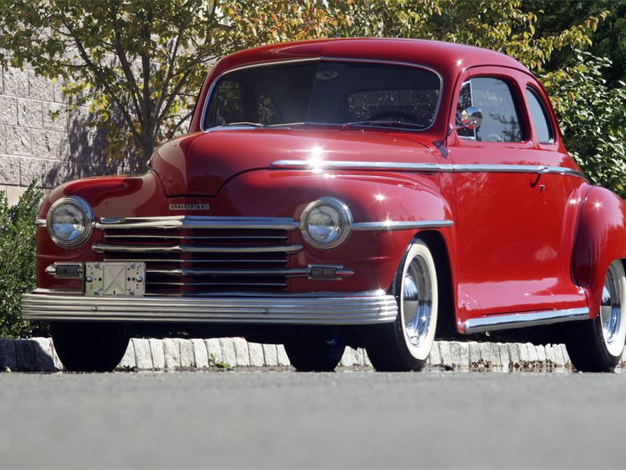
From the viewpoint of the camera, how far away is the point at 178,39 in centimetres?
2026

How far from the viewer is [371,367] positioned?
17779 mm

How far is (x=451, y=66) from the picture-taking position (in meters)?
14.1

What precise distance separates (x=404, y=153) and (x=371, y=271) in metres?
1.54

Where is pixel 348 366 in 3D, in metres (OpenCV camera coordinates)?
(0.29, 1.06, 18.06)

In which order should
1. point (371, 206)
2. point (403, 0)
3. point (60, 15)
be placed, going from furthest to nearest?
1. point (403, 0)
2. point (60, 15)
3. point (371, 206)

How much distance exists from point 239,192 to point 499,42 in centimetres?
1359

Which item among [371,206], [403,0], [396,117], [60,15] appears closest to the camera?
[371,206]

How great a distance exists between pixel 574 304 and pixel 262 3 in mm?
6245

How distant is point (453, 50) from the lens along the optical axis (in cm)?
1437

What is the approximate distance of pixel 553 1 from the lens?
1339 inches

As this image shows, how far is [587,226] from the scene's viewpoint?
50.3ft

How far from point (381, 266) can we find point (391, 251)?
105 millimetres

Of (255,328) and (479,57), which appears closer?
(255,328)

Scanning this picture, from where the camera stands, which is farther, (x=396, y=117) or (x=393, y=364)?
(x=396, y=117)

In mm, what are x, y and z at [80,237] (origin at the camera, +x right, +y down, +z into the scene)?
(-1271, 15, 12282)

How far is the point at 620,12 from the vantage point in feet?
117

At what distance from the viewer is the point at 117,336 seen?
13.6 metres

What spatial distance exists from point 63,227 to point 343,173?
1.66 m

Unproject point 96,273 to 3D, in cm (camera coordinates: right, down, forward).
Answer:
(-116, 21, 1205)

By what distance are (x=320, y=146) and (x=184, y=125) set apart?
50.2ft

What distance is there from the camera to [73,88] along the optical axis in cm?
2253
